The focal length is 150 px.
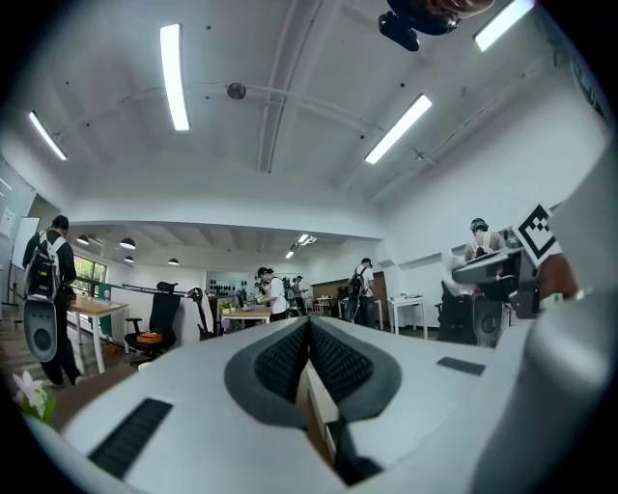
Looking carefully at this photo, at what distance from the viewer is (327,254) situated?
5.862 metres

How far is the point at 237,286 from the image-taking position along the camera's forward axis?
518.2 cm

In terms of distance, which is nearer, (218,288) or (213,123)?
(213,123)

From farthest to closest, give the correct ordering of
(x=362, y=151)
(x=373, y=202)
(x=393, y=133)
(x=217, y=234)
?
1. (x=217, y=234)
2. (x=373, y=202)
3. (x=362, y=151)
4. (x=393, y=133)

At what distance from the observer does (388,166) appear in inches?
100.41

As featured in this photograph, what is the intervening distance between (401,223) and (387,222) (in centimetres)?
39.7

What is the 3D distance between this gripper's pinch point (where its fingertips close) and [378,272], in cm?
412.7

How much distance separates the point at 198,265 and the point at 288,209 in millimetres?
4986

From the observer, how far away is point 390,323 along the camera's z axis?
2.890 m

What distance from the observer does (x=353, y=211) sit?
3182mm

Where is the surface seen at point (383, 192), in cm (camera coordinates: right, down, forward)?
(179.9, -127.6, 309.4)

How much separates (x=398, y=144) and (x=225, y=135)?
9.973 feet

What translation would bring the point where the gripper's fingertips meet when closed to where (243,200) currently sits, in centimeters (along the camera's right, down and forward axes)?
(-115.2, -88.3, 231.6)

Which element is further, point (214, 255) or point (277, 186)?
point (214, 255)

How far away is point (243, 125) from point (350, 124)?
1712 mm

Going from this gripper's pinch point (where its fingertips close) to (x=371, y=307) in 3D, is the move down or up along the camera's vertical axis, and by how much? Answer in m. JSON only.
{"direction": "down", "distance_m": 1.156}

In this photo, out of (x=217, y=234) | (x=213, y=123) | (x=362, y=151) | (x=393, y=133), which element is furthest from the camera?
(x=217, y=234)

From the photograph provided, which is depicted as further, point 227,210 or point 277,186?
point 277,186

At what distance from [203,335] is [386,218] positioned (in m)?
4.155

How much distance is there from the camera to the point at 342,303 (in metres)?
3.882

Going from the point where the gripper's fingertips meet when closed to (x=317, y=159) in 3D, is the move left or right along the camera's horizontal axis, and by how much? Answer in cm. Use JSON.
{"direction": "right", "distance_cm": 18.2}

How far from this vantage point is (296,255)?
5735 millimetres

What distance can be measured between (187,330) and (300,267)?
172.91 inches

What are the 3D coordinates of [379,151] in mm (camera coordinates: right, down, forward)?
(1017, -1350, 1740)

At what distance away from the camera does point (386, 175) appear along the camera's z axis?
2.791 m

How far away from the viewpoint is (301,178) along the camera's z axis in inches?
116.69

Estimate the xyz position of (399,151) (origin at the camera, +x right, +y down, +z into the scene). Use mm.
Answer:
(1709, -1766, 2169)
